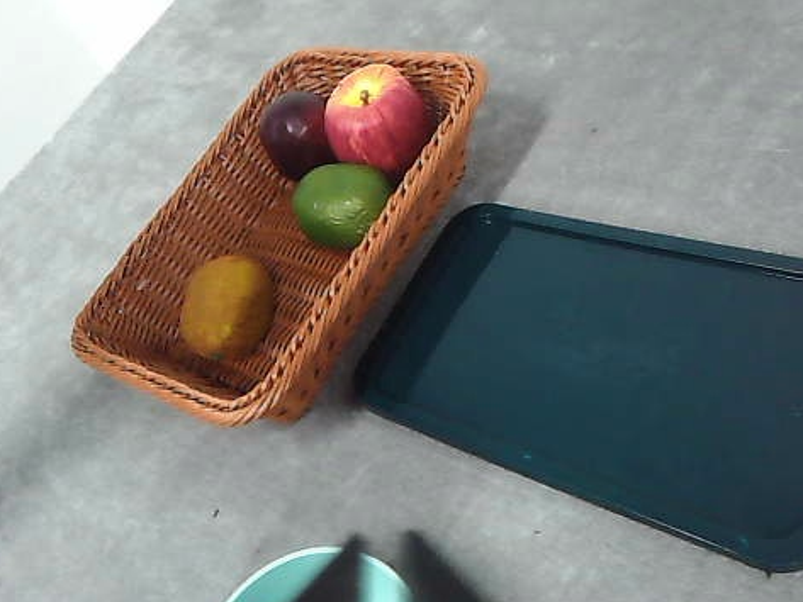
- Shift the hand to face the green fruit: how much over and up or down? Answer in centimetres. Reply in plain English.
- The offset is 2.4 cm left and 0.0 cm up.
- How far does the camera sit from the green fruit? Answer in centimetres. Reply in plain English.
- It's 47.9 cm away.
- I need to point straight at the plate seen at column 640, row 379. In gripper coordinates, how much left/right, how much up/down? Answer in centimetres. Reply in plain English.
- The in-plane displacement from the gripper axis to the plate seen at column 640, row 379 amounts to 13.4 cm right and 7.4 cm down.
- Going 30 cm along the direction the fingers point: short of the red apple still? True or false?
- True.
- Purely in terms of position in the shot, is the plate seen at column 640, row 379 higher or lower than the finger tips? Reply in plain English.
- The plate seen at column 640, row 379 is higher in the shot.
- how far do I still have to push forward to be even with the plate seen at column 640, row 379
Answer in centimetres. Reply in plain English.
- It's 26.6 cm.
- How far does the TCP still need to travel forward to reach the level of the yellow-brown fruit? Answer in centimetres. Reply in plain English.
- 35.8 cm along the approach axis.
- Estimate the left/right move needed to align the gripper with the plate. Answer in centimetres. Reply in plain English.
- Around 13.4 cm right.
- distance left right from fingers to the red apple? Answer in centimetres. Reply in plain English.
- About 0.3 cm left.
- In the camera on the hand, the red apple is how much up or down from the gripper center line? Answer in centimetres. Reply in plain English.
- I'd say 4.8 cm up.
